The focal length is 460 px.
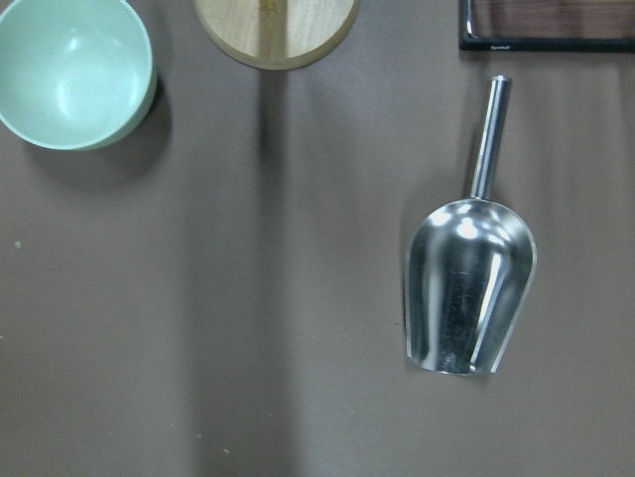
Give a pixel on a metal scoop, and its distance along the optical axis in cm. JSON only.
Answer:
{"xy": [468, 288], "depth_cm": 37.2}

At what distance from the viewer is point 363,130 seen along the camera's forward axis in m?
0.404

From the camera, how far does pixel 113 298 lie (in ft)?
1.320

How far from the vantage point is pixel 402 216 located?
15.72 inches

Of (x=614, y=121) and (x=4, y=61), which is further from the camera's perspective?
(x=614, y=121)

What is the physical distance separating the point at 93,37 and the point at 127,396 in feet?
1.028

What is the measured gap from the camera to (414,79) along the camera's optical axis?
15.97 inches

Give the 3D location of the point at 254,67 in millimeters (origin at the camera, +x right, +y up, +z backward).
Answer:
(-57, 152, -410)

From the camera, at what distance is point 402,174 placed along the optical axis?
0.401 m

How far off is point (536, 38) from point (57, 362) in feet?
1.648

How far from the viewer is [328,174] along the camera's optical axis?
0.403 m

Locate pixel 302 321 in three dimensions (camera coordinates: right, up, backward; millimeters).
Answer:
(-14, -73, -397)

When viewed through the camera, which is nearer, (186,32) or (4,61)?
(4,61)

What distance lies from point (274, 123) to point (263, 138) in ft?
0.054

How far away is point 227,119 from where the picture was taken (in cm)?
40.8

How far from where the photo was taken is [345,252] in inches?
15.71

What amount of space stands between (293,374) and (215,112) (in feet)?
0.785
